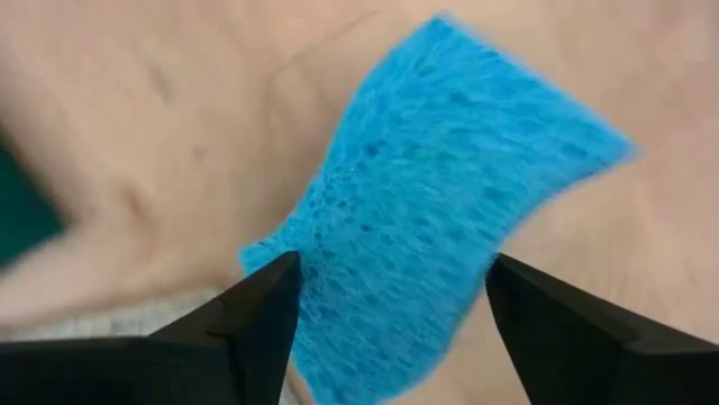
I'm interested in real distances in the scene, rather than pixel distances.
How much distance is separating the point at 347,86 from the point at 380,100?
2.5 centimetres

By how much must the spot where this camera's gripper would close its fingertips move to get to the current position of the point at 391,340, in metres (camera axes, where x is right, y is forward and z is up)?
(-0.001, 0.004, -0.024)

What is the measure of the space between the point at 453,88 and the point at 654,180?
0.301 ft

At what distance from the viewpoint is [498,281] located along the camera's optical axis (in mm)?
96

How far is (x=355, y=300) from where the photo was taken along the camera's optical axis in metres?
0.111

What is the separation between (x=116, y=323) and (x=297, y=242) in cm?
8.0

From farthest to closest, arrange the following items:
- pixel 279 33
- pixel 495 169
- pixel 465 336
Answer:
pixel 465 336 → pixel 279 33 → pixel 495 169

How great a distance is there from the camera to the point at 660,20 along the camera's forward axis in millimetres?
119

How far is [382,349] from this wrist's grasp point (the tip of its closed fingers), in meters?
0.028

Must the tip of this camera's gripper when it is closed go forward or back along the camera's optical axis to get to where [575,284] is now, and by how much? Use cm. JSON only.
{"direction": "forward", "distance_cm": 2.8}

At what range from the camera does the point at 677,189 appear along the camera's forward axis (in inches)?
5.15

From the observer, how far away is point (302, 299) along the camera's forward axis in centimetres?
11.5

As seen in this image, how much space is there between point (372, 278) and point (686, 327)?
13.5cm

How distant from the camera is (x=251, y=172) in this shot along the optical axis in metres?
0.124

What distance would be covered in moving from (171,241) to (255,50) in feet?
0.237

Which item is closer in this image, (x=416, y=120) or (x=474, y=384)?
(x=416, y=120)

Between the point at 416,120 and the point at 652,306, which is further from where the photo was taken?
the point at 652,306

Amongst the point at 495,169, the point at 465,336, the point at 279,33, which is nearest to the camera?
the point at 495,169

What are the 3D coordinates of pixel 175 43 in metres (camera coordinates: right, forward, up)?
(-0.059, 0.114, 0.051)

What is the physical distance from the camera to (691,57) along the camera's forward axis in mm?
121

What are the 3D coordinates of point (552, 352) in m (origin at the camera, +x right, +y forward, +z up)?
(0.040, 0.074, -0.031)

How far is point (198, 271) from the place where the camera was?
0.429 feet

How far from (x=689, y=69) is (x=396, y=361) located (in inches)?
5.49

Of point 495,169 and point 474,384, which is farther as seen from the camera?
point 474,384

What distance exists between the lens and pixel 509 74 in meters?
0.096

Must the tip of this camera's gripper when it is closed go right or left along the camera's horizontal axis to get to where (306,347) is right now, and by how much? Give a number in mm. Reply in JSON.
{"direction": "left", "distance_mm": 29}

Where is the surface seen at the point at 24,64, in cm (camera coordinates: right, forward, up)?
(-10.7, 11.4, 4.4)
